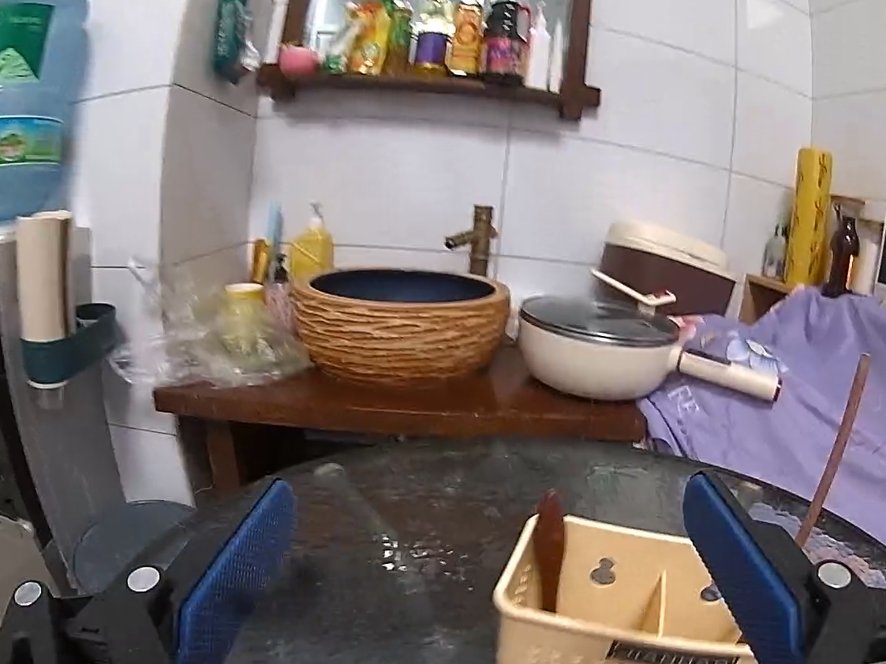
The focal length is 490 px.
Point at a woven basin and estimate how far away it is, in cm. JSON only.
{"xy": [406, 320], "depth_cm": 68.7}
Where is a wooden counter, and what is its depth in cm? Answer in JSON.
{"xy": [398, 407], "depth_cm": 69.4}
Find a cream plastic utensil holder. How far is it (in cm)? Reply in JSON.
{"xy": [619, 659], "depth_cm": 15.6}
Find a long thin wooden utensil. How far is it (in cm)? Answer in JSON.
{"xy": [836, 446], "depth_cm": 19.9}
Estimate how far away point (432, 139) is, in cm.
102.8
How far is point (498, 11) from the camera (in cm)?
86.3
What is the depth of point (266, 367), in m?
0.719
